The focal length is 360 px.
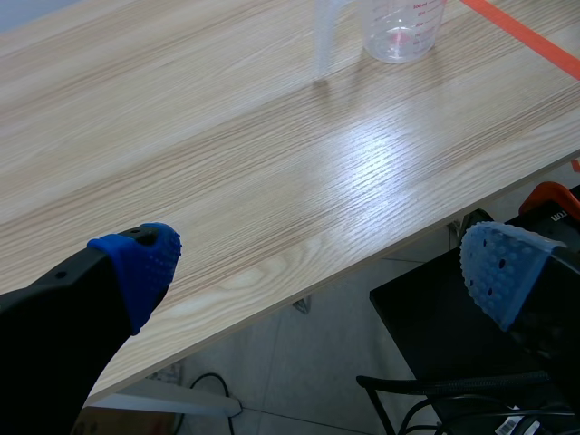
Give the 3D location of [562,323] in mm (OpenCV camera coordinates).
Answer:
(58, 22, 76)

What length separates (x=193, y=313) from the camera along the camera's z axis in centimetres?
27.3

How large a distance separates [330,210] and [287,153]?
0.075m

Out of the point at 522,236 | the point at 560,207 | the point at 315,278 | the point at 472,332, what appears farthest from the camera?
the point at 560,207

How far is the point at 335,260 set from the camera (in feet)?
0.900

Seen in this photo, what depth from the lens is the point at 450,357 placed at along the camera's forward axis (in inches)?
17.12

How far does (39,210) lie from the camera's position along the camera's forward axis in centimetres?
35.1

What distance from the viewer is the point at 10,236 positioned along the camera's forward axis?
340 millimetres

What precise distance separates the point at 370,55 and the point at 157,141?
244 millimetres

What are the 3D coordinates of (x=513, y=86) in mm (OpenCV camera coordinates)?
(205, -128, 328)

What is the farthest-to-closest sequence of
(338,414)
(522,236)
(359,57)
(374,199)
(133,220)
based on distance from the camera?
(338,414)
(359,57)
(133,220)
(374,199)
(522,236)

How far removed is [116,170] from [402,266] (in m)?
0.825

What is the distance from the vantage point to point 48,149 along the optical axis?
1.295ft

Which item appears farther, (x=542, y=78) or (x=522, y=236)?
(x=542, y=78)

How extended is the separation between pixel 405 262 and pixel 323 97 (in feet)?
2.447

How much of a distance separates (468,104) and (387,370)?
0.739 m

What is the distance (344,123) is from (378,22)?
9.8 centimetres

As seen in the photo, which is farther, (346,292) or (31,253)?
(346,292)

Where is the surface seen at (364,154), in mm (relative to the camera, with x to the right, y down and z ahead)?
(64, -63, 319)

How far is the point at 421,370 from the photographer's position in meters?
0.440

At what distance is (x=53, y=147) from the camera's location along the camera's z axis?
39.4 cm

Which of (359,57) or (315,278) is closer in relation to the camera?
(315,278)

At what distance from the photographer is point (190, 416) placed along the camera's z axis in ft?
3.051
